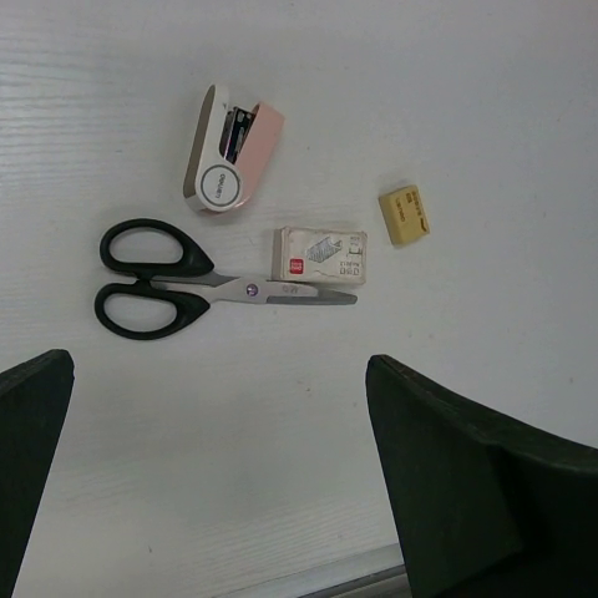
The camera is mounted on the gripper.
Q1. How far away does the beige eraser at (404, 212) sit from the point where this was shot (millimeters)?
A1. 297 millimeters

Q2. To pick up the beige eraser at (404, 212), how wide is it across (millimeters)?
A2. 25 millimeters

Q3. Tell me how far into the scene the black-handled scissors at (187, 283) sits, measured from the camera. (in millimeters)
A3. 267 millimeters

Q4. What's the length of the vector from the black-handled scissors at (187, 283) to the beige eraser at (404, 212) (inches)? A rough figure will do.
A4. 6 inches

